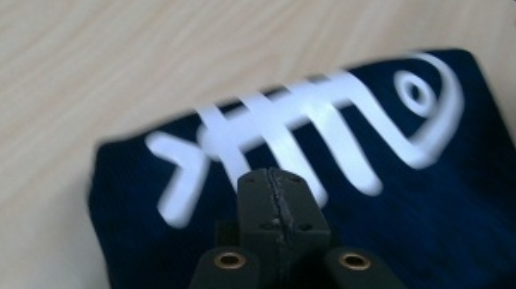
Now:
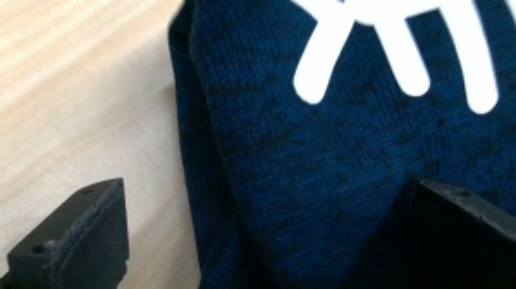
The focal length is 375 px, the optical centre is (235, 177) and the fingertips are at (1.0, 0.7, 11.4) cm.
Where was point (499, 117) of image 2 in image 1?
[334, 208]
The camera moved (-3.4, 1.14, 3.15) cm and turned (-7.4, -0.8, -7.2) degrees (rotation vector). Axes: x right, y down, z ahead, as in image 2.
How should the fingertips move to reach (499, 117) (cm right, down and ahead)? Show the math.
In image 1: (334, 208)
Lens distortion: small
Without the rotation = (334, 208) rotated by (7.4, 0.8, 7.2) degrees = (338, 172)
Shift in x = 338 − 499 = -161 px
Pixels from centre = 338 − 235 = 103 px
Depth = (focal length × move right − pixels from centre × move ahead) ÷ shift = (375 × (-3.4) − 103 × 3.15) ÷ (-161) = (-1275 − 324.45) ÷ (-161) = -1599.45 ÷ (-161) = 9.9 cm
Right of the camera = (x − centre x) × depth ÷ focal length = (499 − 235) × 9.9 ÷ 375 = 7.0 cm
Down from the camera = (y − centre y) × depth ÷ focal length = (117 − 177) × 9.9 ÷ 375 = -1.6 cm
From the fingertips = (right, down, depth) − fingertips = (7.0, -1.6, 9.9) − (1.0, 0.7, 11.4) = (6.0, -2.3, -1.5) cm
Would the fingertips close on that exact spot? no
